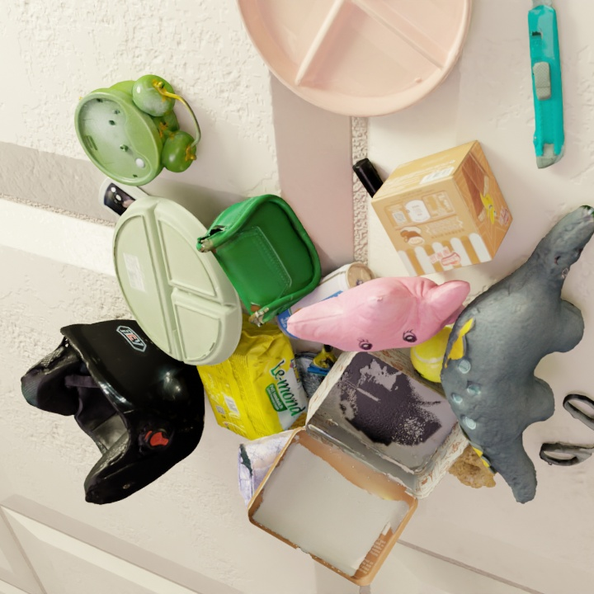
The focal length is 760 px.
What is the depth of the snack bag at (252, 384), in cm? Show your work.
Opposite edges: (243, 314), (280, 432)
Actual span ~ 17.0 cm
Span in pixels = sqrt((280 - 243)**2 + (432 - 314)**2) = 124 px
Distance = focal length * actual span / span in pixels = 760 * 17.0 / 124 = 104.2 cm
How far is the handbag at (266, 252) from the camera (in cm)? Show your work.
Opposite edges: (228, 207), (298, 301)
Actual span ~ 13.4 cm
Span in pixels = sqrt((298 - 228)**2 + (301 - 207)**2) = 117 px
Distance = focal length * actual span / span in pixels = 760 * 13.4 / 117 = 87.0 cm
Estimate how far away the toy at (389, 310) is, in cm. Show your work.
Opposite edges: (286, 324), (463, 305)
Actual span ~ 18.5 cm
Span in pixels = sqrt((463 - 286)**2 + (324 - 305)**2) = 178 px
Distance = focal length * actual span / span in pixels = 760 * 18.5 / 178 = 79.0 cm
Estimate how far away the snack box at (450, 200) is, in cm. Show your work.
Opposite edges: (389, 238), (500, 189)
Actual span ~ 11.8 cm
Span in pixels = sqrt((500 - 389)**2 + (238 - 189)**2) = 121 px
Distance = focal length * actual span / span in pixels = 760 * 11.8 / 121 = 74.1 cm
